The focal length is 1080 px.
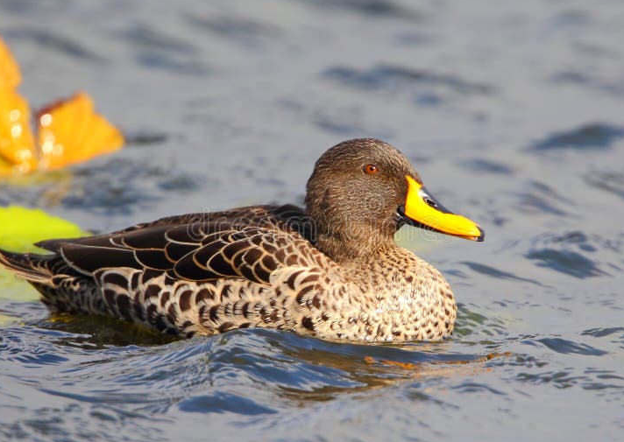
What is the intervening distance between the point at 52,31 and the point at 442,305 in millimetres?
10139

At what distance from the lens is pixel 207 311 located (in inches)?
311

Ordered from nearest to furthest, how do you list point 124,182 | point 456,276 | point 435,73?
point 456,276
point 124,182
point 435,73

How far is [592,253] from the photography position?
34.1 ft

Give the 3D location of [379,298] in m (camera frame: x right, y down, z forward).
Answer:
(0.51, 0.58, 8.02)

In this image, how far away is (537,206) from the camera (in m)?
11.7

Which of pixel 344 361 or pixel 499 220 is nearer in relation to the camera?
pixel 344 361

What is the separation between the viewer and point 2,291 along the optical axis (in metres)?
9.07

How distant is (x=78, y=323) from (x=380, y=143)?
109 inches

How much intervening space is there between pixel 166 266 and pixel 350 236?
1412 millimetres

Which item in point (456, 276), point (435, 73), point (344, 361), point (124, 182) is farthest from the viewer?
point (435, 73)

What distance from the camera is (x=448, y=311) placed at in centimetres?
829

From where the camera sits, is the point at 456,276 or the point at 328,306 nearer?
the point at 328,306

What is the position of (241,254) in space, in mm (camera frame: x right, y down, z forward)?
(-515, 243, 7860)

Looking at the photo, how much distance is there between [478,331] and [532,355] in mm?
775

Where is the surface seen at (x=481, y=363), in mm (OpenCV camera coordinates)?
(1216, 1024, 7708)

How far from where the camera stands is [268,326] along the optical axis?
781 cm

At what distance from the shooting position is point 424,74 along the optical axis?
1568cm

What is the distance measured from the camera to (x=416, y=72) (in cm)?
1576

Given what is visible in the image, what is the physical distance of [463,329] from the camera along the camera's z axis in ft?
28.2

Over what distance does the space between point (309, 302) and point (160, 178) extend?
195 inches

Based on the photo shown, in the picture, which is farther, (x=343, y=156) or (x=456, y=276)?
(x=456, y=276)

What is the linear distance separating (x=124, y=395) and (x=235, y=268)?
1.42 metres
